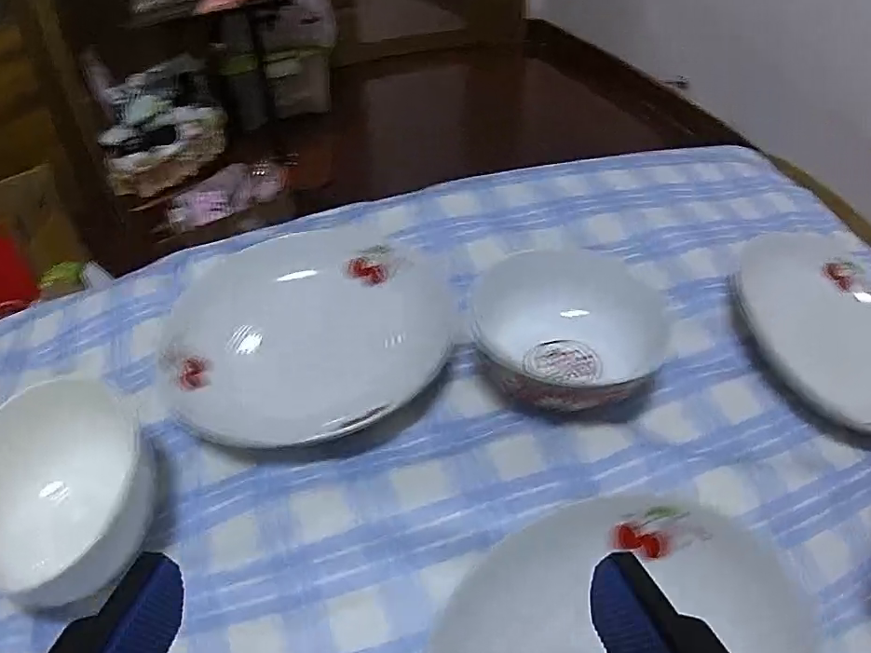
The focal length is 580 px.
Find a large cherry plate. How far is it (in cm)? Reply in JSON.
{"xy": [304, 356], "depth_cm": 35.9}
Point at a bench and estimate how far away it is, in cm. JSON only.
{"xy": [304, 542], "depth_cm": 27.3}
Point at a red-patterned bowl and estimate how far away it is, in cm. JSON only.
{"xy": [569, 333], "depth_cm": 34.3}
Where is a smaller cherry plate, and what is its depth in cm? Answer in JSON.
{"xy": [835, 346], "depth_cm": 31.6}
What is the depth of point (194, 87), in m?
1.19
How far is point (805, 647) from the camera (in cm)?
19.3
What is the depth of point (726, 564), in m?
0.23
